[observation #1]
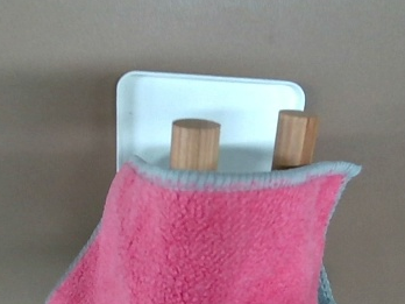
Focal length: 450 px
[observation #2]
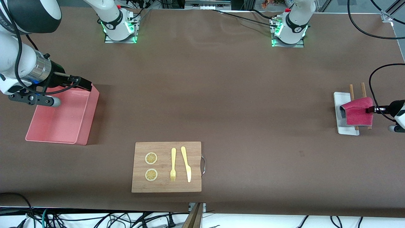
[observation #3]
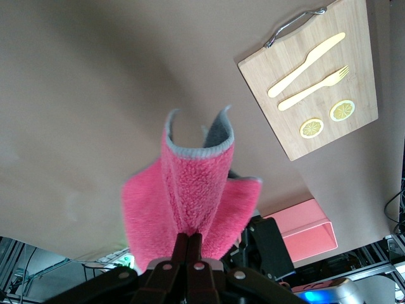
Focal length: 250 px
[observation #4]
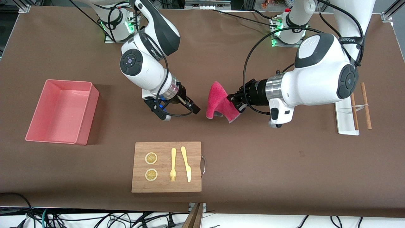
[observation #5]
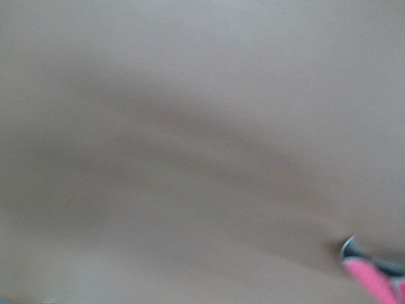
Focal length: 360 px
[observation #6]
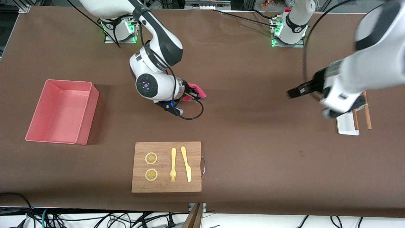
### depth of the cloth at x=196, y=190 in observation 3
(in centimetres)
15.6 centimeters

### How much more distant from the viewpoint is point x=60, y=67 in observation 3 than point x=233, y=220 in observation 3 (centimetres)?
27.0 centimeters

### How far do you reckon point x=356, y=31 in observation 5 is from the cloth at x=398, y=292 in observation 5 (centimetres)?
40.3 centimeters

